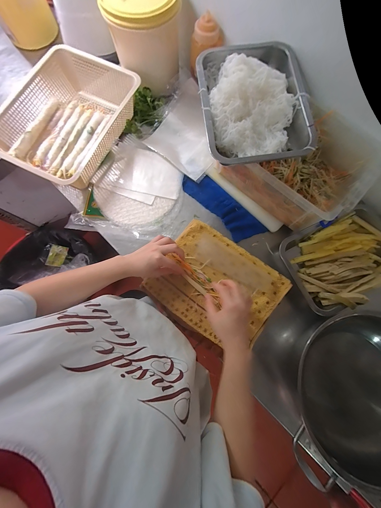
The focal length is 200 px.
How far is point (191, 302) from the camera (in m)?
0.474
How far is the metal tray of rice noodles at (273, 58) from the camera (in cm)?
38.9
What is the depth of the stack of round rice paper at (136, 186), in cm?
53.2
